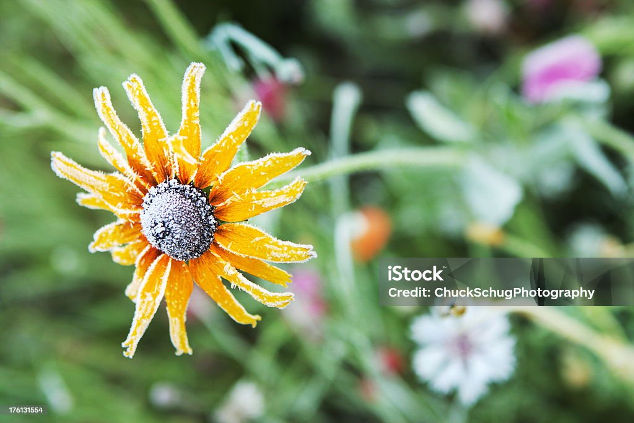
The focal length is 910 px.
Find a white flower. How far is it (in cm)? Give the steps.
Position in the image: (464, 352)
Opposite edges: (414, 354), (512, 350)
Apparent size = √((512 − 414)² + (354 − 350)²) = 98 px
True size ≈ 3.3 cm
Distance = focal length × true size / apparent size = 910 × 3.3 / 98 = 30.6 cm
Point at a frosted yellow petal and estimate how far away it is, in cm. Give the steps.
Position in the image: (190, 122)
Opposite edges: (185, 182), (194, 62)
Apparent size = √((194 − 185)² + (182 − 62)²) = 120 px
True size ≈ 2.8 cm
Distance = focal length × true size / apparent size = 910 × 2.8 / 120 = 21.2 cm
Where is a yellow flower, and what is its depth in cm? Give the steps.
Position in the image: (186, 210)
Opposite edges: (104, 88), (252, 324)
Apparent size = √((252 − 104)² + (324 − 88)²) = 279 px
True size ≈ 6.9 cm
Distance = focal length × true size / apparent size = 910 × 6.9 / 279 = 22.5 cm
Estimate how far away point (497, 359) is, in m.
0.299
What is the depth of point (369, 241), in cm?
40.3
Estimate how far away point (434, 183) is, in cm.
39.5
